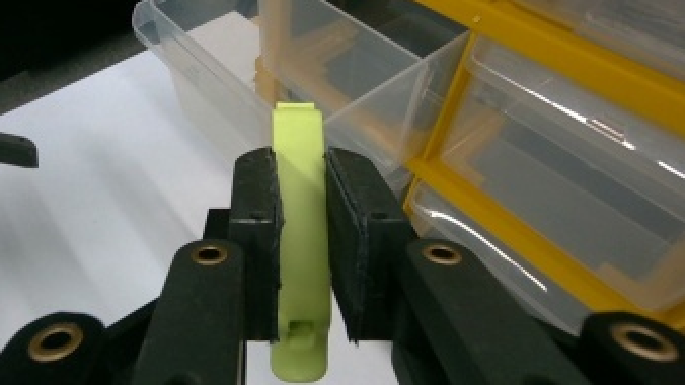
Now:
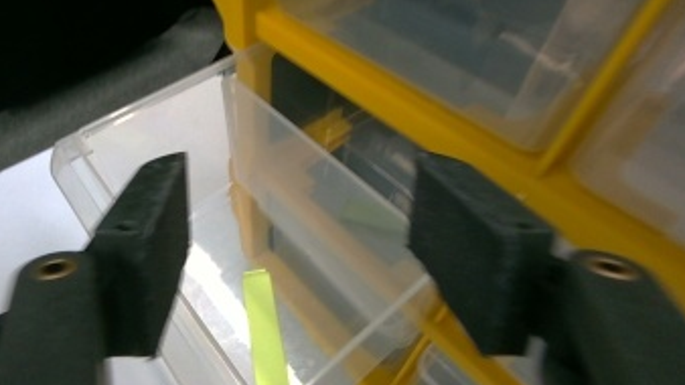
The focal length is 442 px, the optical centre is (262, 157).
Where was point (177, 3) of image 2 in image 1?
out of view
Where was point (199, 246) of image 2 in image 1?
hidden
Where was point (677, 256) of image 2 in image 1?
[574, 39]
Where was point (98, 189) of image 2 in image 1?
[173, 30]
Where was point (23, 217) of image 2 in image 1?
[71, 130]
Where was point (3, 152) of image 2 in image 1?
hidden
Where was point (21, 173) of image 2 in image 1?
[66, 95]
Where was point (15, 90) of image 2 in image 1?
[33, 52]
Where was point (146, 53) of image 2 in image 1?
hidden
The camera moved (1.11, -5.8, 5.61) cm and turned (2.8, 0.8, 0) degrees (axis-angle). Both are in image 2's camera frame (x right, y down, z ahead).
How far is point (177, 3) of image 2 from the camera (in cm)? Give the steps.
Same point in image 1: out of view, so can't triangulate
Depth: about 149.0 cm
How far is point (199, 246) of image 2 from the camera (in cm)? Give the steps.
Same point in image 1: hidden, so can't triangulate
Depth: about 35.8 cm
